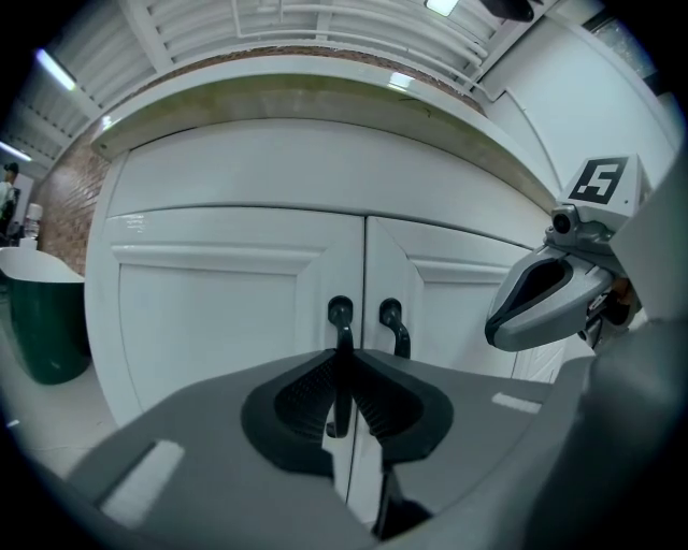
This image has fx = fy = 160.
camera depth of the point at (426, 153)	13 cm
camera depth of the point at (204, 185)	10 cm
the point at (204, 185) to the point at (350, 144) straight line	12 cm
